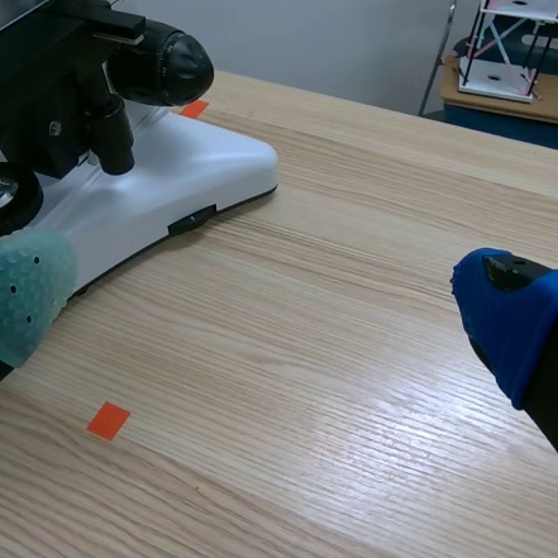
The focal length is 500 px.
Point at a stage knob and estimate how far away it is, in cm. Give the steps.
Location: (163, 72)
Edges: (132, 99), (194, 38)
Size in the image = √((194 − 132)² + (99 − 38)²) = 87 px
Actual size ≈ 5.9 cm
Depth = focal length × actual size ÷ size in the image = 500 × 5.9 ÷ 87 = 33.9 cm
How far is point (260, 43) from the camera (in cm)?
134.5
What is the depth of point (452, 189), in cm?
45.2
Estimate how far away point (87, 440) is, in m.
0.297
